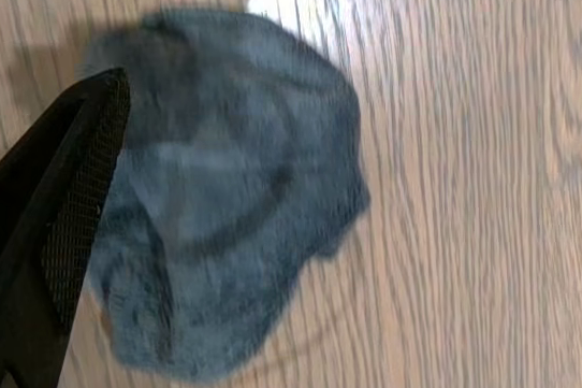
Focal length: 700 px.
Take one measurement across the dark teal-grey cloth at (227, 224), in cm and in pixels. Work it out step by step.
Physical size ≈ 14.7 cm
Opposite edges: (221, 10), (232, 371)
Apparent size = √((232 - 221)² + (371 - 10)²) = 361 px
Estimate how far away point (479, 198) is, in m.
0.360
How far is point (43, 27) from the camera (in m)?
0.277
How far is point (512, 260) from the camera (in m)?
0.376
